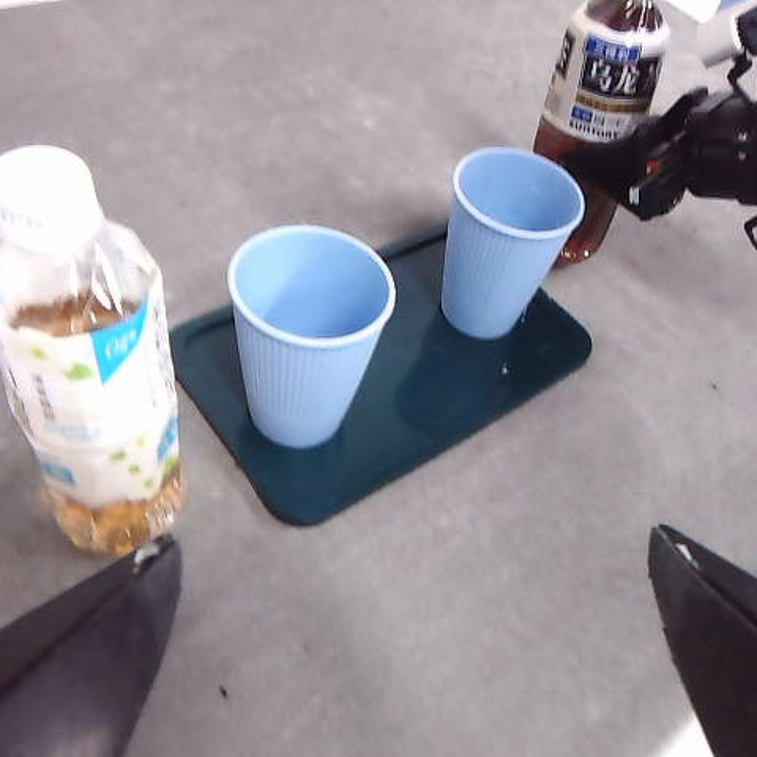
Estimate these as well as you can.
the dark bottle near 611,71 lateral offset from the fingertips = right: 0.121 m
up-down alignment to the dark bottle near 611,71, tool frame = up: 0.094 m
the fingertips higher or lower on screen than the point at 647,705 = higher
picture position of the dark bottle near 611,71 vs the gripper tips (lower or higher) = higher
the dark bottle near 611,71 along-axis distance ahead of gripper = 0.386 m
